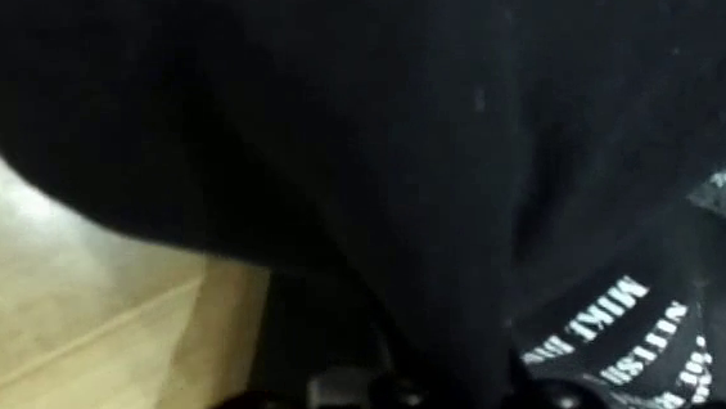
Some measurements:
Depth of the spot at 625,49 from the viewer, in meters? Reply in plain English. 0.169 metres.
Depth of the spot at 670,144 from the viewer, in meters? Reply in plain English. 0.178 metres.
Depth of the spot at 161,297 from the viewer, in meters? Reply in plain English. 0.187 metres.
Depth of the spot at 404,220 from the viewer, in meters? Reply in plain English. 0.137 metres.
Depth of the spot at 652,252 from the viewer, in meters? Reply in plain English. 0.196 metres.
